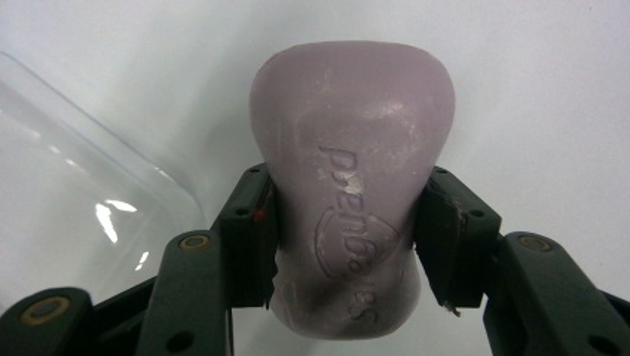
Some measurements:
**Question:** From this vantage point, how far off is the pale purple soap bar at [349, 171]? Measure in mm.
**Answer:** 70 mm

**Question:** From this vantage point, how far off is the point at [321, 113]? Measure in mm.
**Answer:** 67 mm

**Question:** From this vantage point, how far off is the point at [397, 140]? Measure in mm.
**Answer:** 68 mm

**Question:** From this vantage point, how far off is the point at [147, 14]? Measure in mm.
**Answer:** 128 mm

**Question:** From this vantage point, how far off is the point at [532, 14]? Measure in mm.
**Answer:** 120 mm

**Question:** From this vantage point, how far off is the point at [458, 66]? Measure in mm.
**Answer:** 123 mm

